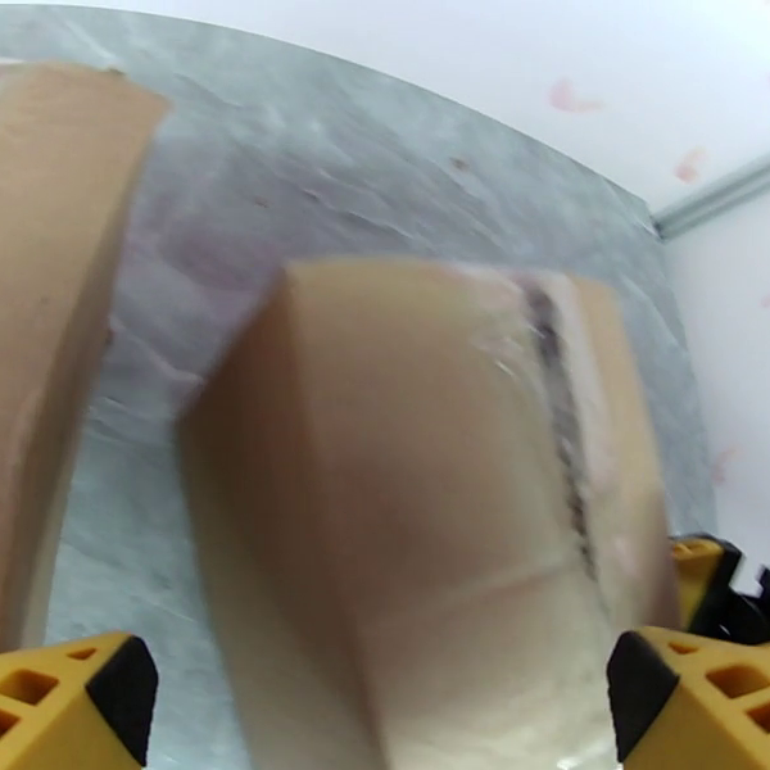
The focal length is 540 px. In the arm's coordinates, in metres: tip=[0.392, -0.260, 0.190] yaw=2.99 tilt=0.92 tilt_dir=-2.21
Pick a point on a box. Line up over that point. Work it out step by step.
Box: pixel (438, 515)
Where the gripper would land: (344, 650)
Gap right in the image: about 0.019 m
Gap up in the image: about 0.031 m
Image right, in the arm's axes = (cos(yaw), sin(yaw)) = (cos(2.99), sin(2.99)) = (-0.989, 0.151)
Image up, in the arm's axes = (-sin(yaw), cos(yaw)) = (-0.151, -0.989)
Move = gap right * image right + gap up * image up = 0.019 * (-0.989, 0.151) + 0.031 * (-0.151, -0.989) = (-0.023, -0.028) m
Target = tip + move = (0.392, -0.260) + (-0.023, -0.028) = (0.369, -0.288) m
Length of the move = sqrt((-0.023)^2 + (-0.028)^2) = 0.036 m
Lined up already (within 0.02 m)? 0.036 >= 0.02, so no
